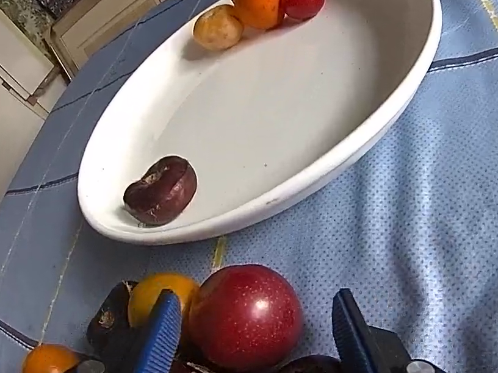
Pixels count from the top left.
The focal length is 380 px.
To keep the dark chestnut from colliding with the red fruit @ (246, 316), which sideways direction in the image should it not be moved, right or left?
right
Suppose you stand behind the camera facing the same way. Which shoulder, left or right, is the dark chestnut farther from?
right
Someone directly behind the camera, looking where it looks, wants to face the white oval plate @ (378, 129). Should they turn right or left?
right
